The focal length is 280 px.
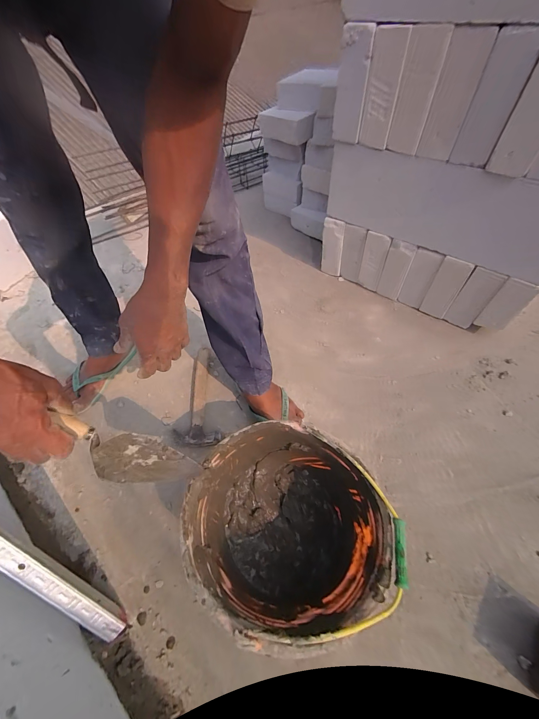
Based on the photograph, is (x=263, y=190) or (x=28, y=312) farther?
(x=263, y=190)

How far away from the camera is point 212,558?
435mm

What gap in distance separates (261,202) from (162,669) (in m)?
1.462

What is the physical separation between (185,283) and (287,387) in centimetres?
45.6

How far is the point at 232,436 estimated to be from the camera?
485mm

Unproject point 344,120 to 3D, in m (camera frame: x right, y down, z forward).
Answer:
(0.186, -0.591, 0.688)

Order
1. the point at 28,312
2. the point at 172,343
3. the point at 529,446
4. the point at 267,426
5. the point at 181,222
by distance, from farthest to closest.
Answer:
the point at 28,312, the point at 529,446, the point at 267,426, the point at 172,343, the point at 181,222

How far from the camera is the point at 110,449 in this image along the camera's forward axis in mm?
372

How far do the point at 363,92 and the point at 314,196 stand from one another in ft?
1.586

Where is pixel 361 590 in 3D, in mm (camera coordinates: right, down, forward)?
(124, 312, 376)

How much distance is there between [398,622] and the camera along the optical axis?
0.486m

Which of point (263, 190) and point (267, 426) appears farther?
point (263, 190)

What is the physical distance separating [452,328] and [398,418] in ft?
1.231

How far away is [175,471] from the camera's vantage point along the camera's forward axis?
0.421m

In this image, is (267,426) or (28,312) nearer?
(267,426)

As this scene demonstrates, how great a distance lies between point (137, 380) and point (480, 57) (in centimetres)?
101.2

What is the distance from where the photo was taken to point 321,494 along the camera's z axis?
570mm

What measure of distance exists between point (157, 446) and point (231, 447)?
0.435 feet

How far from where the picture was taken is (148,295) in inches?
14.61

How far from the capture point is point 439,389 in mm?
765

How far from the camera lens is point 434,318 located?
88.0 cm

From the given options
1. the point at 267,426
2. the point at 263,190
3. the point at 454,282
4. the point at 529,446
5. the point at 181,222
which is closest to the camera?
the point at 181,222

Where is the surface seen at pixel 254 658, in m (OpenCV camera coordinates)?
(-0.025, 0.505, 0.470)
